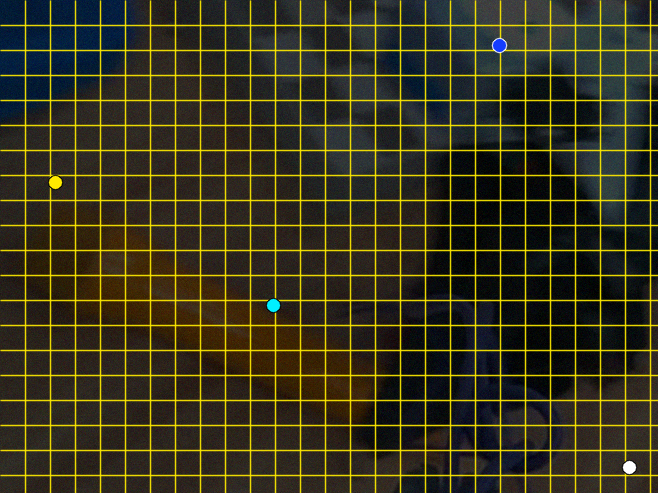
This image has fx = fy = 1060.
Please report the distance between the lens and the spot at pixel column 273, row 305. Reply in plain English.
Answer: Close to 0.561 meters.
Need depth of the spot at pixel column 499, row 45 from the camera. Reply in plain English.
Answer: Looks like 0.262 meters.
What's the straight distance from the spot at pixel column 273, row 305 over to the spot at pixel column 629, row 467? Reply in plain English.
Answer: It's about 0.227 meters.
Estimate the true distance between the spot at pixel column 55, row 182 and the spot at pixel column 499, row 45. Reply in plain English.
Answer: Approximately 0.338 meters.
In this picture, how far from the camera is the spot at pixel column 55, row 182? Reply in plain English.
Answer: Its depth is about 0.551 meters.
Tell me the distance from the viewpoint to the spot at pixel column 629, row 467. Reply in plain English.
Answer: 0.594 meters or so.
